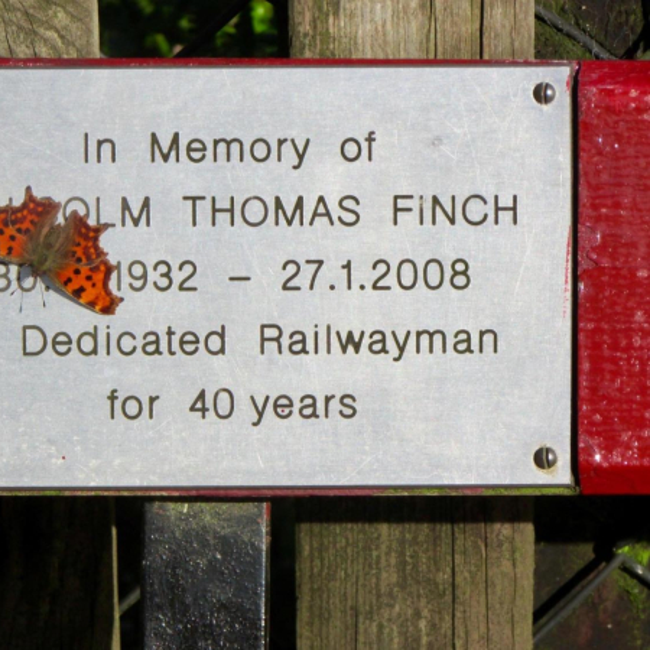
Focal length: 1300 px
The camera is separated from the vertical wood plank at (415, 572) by 0.35 m.
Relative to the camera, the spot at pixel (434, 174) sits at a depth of 0.32 m.
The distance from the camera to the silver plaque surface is 0.32 m.
